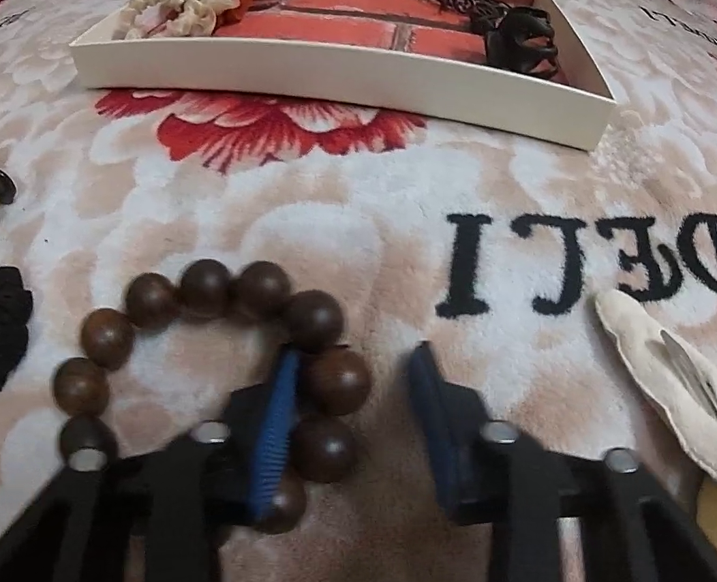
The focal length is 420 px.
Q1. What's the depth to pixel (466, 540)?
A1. About 95 millimetres

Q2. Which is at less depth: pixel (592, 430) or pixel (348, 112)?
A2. Pixel (592, 430)

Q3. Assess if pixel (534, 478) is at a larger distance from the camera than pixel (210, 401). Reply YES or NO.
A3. NO

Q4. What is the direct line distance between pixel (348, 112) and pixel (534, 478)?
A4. About 191 millimetres

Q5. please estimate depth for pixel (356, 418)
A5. About 116 millimetres

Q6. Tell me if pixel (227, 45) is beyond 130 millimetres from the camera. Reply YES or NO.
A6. YES

